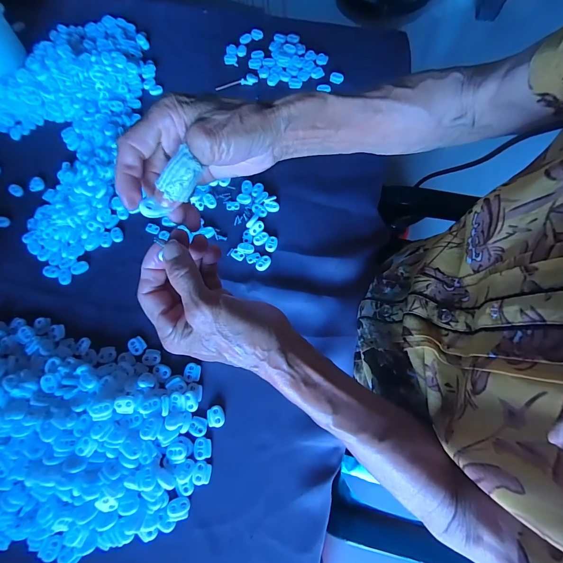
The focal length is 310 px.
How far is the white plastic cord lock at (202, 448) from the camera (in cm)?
33.4
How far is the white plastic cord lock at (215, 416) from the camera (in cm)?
34.6
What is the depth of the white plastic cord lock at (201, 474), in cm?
32.6
